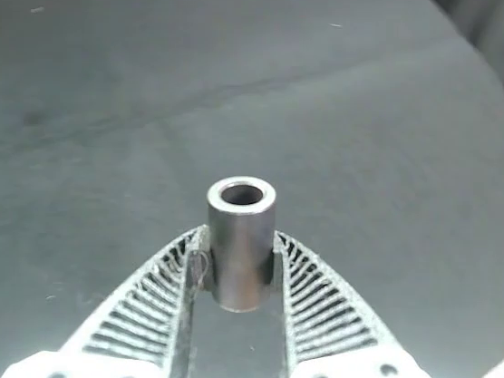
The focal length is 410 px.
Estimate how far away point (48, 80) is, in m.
0.34
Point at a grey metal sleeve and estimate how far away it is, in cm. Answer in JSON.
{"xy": [239, 237], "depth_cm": 11.8}
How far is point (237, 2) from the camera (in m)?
0.44
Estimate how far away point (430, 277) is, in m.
0.34
